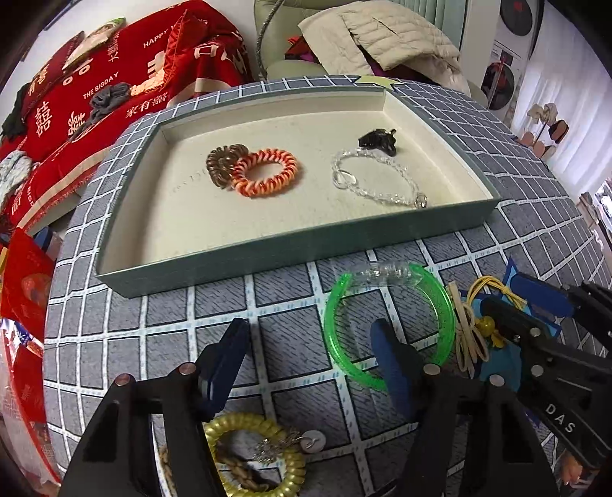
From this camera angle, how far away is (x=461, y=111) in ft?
0.987

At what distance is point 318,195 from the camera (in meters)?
0.170

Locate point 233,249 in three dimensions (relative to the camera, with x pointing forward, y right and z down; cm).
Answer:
(11.2, -3.7, -0.6)

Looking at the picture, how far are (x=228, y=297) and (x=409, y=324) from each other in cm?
10.7

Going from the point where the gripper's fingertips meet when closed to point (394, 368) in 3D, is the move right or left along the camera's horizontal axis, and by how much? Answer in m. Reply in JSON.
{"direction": "right", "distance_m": 0.033}

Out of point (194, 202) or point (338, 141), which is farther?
point (338, 141)

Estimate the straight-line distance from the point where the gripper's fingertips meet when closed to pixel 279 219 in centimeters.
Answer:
7.2

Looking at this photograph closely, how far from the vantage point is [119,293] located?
124mm

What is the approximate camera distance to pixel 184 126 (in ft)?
0.717

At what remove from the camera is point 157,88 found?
68.7 centimetres

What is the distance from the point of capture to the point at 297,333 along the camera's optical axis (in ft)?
0.403

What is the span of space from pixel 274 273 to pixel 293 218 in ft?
0.138

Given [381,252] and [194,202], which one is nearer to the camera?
[381,252]

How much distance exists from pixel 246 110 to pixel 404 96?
27.0cm

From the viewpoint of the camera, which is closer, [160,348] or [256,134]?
[160,348]

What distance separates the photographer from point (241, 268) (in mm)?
132

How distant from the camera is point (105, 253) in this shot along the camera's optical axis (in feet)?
0.375

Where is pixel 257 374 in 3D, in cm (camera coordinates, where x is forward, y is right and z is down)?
(11.2, -2.7, 5.9)

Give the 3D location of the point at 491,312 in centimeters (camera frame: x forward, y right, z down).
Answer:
(11.1, 11.2, 3.1)

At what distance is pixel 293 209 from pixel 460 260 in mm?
126

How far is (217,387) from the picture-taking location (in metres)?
0.070

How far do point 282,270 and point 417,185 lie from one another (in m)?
0.133

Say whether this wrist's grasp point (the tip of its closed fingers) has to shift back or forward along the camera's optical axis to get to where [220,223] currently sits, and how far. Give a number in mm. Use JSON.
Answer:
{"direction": "forward", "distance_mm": 29}

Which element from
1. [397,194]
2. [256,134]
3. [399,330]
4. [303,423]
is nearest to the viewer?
[303,423]

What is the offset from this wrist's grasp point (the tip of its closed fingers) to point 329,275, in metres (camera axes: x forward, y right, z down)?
(0.010, 0.013, -0.027)

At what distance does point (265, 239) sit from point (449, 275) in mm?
119

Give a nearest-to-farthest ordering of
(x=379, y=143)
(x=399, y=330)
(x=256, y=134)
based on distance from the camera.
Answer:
(x=399, y=330) < (x=379, y=143) < (x=256, y=134)
